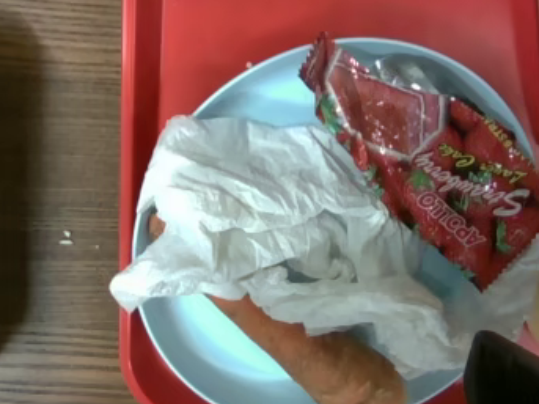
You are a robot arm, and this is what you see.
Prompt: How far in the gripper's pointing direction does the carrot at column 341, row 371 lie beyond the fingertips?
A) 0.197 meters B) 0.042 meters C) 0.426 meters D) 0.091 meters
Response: D

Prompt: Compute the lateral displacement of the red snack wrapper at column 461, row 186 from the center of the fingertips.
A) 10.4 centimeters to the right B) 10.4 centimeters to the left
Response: A

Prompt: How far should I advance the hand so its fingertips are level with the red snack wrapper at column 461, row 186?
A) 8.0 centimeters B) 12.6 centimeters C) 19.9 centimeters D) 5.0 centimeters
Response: B

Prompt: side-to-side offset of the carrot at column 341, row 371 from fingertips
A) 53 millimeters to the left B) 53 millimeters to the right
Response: B

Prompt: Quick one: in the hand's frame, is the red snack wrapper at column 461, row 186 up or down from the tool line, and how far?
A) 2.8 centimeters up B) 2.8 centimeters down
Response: B

